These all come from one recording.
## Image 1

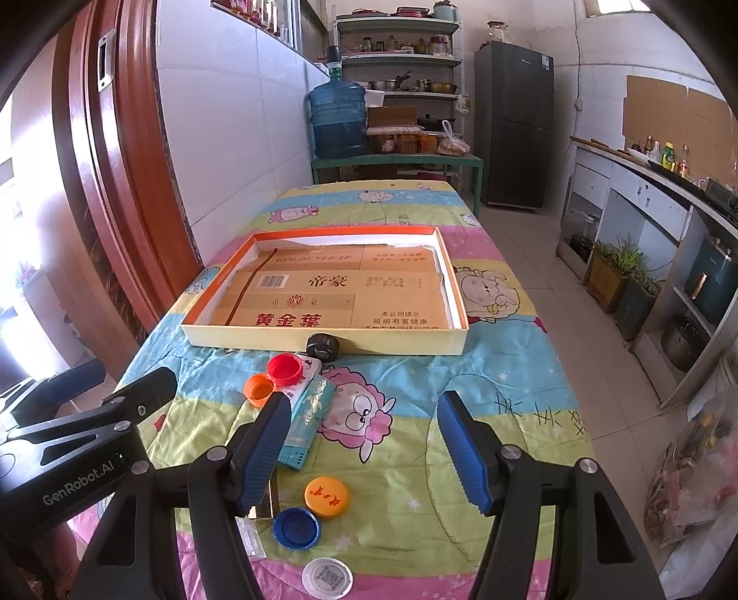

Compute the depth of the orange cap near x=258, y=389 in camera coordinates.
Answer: 0.233 m.
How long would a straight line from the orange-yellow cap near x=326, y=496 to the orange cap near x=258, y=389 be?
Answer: 0.115 m.
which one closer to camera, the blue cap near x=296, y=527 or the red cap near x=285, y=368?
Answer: The blue cap.
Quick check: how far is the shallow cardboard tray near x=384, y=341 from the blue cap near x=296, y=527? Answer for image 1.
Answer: 0.170 m.
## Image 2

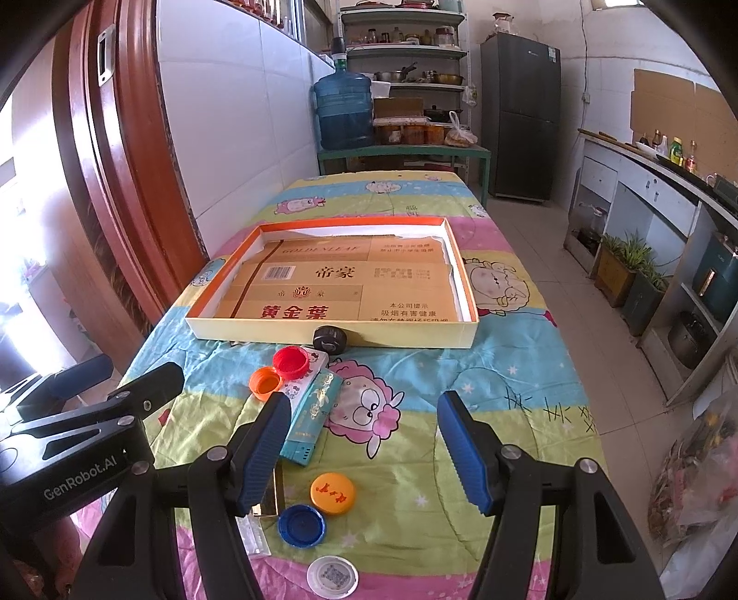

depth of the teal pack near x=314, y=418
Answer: 0.200 m.
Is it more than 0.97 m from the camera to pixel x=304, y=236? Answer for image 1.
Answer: No.
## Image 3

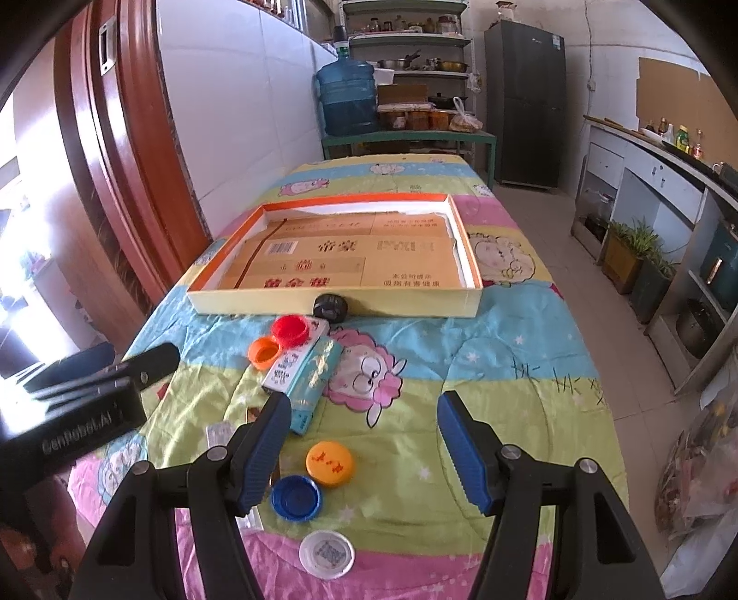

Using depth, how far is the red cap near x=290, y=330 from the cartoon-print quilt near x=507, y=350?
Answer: 0.182 m.
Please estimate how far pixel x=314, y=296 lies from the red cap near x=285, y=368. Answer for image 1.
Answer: 0.121 m.
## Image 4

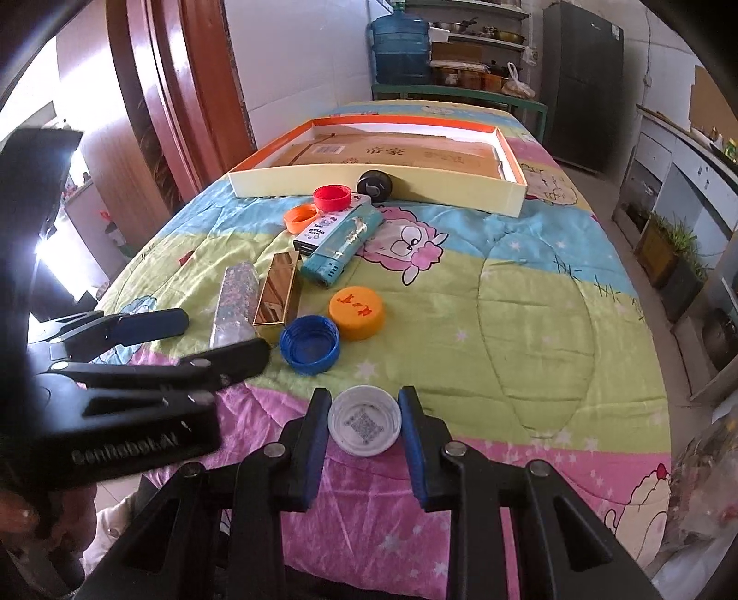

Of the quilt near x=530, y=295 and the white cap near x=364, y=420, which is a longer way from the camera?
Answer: The quilt.
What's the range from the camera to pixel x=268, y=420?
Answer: 0.126 m.
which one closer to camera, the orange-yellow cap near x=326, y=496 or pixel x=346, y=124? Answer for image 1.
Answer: The orange-yellow cap near x=326, y=496.
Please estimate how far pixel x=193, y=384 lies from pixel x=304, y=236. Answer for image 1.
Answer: 0.283 m.
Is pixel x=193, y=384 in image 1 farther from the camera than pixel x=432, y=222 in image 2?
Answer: No.
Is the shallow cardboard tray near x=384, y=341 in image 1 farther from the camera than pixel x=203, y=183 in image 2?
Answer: No.
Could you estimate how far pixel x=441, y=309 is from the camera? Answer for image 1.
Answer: 0.307 m.
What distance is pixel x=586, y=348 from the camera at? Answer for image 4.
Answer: 0.131 m.
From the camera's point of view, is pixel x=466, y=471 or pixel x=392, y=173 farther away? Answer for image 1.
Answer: Pixel x=392, y=173.
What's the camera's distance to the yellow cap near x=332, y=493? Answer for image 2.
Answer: 0.156 m.
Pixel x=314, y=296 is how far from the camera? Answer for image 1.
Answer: 0.333 m.
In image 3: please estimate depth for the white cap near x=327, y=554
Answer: 0.120 m.
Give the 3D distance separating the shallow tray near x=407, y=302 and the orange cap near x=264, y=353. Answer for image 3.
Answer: 0.130 m.
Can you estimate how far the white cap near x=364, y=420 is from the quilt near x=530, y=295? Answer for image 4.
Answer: 0.129 m.
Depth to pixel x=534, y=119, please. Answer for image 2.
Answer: 1.486 m.
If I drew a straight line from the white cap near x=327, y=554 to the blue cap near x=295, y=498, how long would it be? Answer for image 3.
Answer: 0.042 m.
